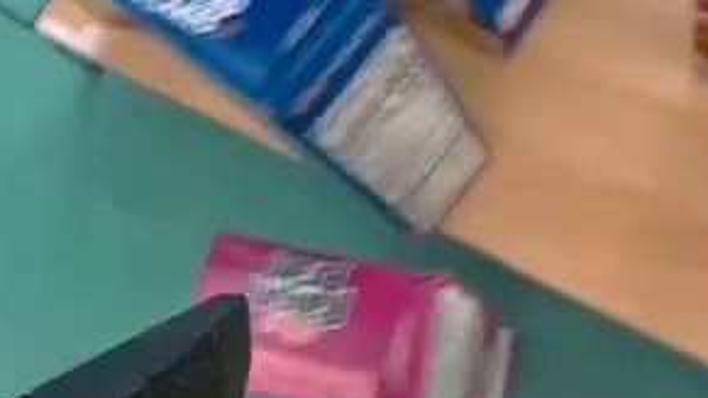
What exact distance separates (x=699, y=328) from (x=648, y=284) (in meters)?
0.023

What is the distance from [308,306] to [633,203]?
13.2 cm

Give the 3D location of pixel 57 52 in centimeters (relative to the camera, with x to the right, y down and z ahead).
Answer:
(-16.8, -8.4, 49.0)

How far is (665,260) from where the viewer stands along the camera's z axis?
0.883ft

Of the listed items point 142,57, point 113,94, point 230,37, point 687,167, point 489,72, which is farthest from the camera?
point 113,94

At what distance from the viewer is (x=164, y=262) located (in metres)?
0.406

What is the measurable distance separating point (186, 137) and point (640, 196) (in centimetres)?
24.2

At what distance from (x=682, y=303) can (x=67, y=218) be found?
316mm

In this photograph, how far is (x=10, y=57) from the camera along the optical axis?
50.4 cm

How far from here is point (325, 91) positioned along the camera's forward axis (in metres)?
0.210

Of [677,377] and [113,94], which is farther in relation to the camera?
[113,94]

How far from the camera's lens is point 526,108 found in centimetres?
31.2

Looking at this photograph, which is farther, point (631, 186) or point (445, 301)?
point (631, 186)

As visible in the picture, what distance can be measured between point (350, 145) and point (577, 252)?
0.344 ft

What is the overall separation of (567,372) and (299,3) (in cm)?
18.8

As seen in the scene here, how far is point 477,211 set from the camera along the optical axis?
30.3 centimetres

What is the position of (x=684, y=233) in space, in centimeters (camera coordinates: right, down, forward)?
(11.7, 1.2, 26.9)

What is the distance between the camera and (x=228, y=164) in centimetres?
41.3

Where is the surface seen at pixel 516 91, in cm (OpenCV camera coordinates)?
(6.6, -4.3, 31.7)

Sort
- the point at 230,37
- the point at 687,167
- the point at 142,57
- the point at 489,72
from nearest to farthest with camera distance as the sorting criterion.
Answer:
the point at 230,37 → the point at 687,167 → the point at 489,72 → the point at 142,57

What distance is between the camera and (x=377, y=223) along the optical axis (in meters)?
0.370

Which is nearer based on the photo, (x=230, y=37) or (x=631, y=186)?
(x=230, y=37)

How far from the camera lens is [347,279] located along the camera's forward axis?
218mm
